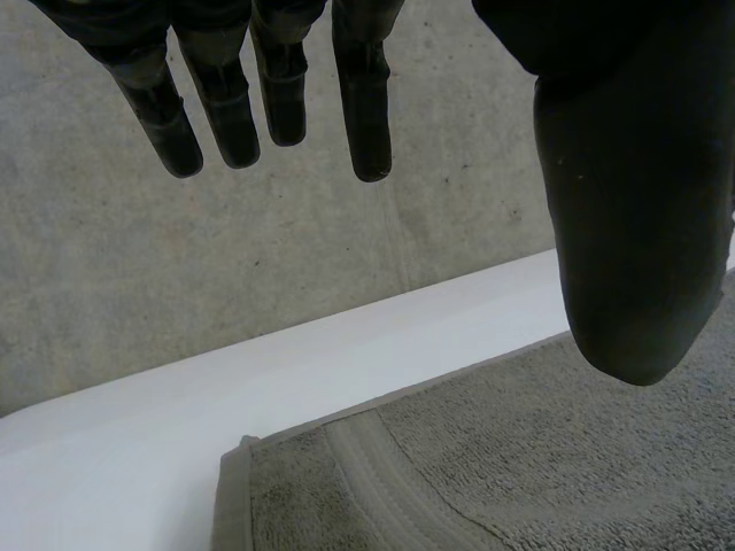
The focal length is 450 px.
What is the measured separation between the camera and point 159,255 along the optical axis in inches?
22.69

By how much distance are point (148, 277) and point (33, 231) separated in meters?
0.14

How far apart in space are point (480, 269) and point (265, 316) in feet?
1.14

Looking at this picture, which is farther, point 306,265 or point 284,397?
point 306,265

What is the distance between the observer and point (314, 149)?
24.55 inches

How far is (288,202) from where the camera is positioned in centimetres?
62.1

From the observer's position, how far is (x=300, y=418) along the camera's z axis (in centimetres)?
34.0

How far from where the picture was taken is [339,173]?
63.9 cm

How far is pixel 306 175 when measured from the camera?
62.4 cm

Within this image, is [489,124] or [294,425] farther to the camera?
[489,124]

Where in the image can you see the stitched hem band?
(379, 483)

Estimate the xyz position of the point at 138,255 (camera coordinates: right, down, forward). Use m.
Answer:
(-0.292, -0.030, 0.568)

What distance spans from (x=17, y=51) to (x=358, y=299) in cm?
50.5

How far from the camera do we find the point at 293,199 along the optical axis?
62.3cm

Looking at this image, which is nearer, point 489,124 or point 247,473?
point 247,473

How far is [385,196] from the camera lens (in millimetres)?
666

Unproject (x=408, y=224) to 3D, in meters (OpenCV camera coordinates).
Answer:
(0.060, -0.083, 0.683)

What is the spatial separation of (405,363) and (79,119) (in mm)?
478
